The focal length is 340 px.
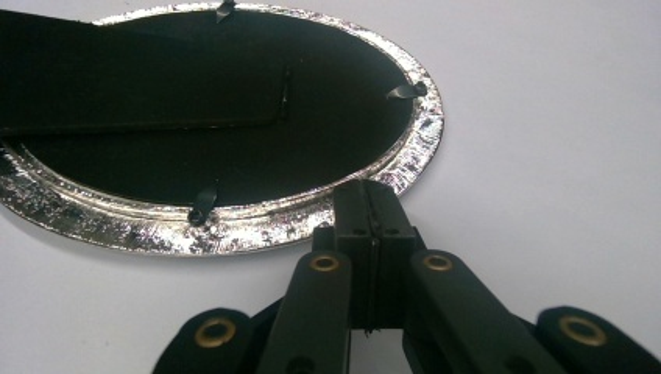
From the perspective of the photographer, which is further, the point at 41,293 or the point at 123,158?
the point at 123,158

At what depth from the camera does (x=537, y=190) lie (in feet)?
0.521

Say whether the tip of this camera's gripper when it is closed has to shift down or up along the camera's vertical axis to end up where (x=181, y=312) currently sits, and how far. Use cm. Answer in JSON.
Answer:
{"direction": "down", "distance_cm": 3.8}

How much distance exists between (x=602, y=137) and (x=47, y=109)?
11.38 inches

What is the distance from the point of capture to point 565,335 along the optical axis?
2.05 inches

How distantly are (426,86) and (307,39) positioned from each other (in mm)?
88

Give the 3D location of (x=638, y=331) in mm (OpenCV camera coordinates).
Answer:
(111, 52, 121)

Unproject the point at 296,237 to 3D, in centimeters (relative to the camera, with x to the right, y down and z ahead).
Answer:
(-1.1, 1.7, 11.3)

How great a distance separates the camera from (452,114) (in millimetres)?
192

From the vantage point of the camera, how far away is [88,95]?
0.176 metres

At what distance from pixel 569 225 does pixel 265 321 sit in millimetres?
146

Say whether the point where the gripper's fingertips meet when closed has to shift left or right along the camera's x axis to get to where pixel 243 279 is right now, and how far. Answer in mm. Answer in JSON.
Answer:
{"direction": "left", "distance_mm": 37}

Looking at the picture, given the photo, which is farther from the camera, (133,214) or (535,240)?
(535,240)

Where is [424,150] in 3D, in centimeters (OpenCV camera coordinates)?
(4.6, -1.8, 16.5)

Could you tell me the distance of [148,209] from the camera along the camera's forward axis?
11.9cm

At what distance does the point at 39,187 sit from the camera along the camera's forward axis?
131mm

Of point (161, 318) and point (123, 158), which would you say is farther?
point (123, 158)

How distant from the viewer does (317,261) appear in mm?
71

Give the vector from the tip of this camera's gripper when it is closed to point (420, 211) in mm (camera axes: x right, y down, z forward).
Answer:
(30, 4, 32)

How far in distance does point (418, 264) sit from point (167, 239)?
0.081 metres

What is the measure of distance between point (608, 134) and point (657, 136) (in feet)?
0.083

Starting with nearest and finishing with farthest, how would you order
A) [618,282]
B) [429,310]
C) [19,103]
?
1. [429,310]
2. [618,282]
3. [19,103]

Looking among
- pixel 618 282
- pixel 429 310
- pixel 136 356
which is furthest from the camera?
pixel 618 282

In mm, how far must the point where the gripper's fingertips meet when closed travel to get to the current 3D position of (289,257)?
29

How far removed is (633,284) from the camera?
0.433 feet

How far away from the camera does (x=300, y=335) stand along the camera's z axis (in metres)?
0.051
